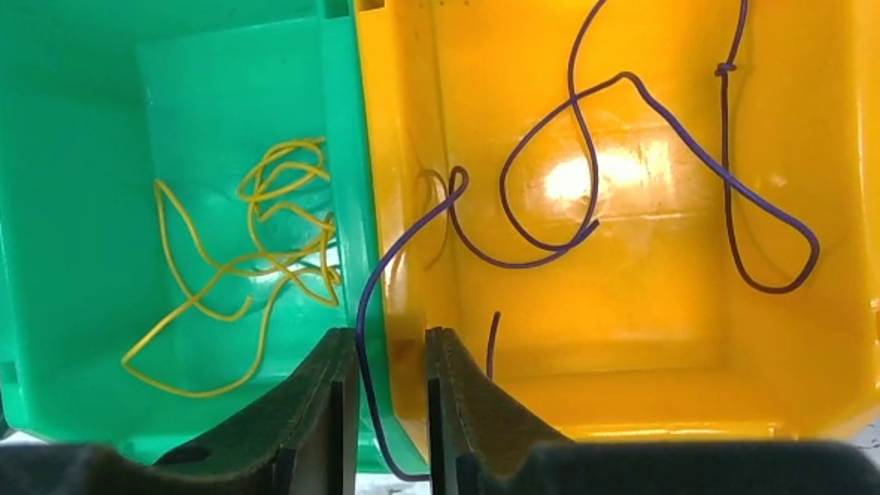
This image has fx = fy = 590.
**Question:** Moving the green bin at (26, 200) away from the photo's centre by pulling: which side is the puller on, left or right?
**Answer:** left

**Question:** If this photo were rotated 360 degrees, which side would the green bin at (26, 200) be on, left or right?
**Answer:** left

